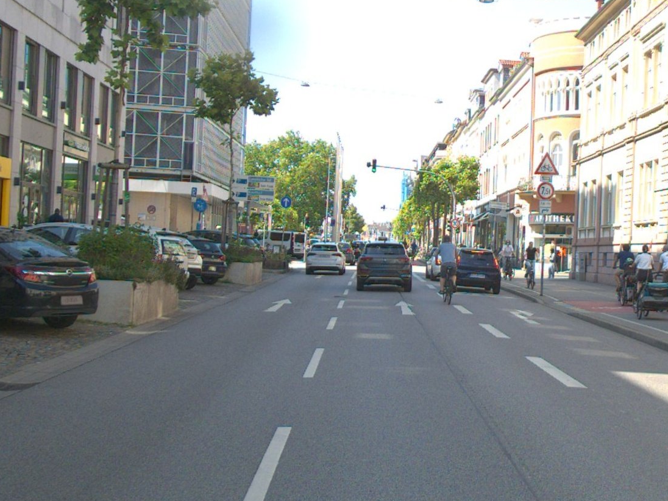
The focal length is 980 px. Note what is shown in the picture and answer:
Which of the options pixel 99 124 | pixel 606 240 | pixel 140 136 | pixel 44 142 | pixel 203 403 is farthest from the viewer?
pixel 140 136

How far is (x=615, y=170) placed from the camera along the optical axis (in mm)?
42306

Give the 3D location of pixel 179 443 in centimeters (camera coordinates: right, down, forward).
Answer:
(-117, 140, 770)

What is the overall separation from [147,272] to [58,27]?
25172mm

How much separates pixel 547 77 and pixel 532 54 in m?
2.60

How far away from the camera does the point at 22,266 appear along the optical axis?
48.3 ft

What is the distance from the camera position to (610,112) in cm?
4406

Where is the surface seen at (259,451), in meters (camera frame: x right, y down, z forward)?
(-0.54, 1.42, 7.37)

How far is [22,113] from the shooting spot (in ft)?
122

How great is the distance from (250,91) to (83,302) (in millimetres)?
20919

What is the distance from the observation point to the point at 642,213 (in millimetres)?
37885

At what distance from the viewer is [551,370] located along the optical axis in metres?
12.6

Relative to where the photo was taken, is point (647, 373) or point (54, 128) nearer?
point (647, 373)

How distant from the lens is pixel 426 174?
7023 centimetres

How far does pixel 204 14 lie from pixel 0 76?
19.2 m

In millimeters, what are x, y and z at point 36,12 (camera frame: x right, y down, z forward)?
(-11019, -8483, 38011)

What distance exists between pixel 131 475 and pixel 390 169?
59838 millimetres

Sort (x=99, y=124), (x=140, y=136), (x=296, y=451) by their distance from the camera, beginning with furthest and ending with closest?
(x=140, y=136)
(x=99, y=124)
(x=296, y=451)

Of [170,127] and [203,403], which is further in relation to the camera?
[170,127]

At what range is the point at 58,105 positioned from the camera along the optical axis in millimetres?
41310

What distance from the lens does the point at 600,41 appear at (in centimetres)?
4691

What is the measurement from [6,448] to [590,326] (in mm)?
15907

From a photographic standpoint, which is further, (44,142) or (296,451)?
(44,142)
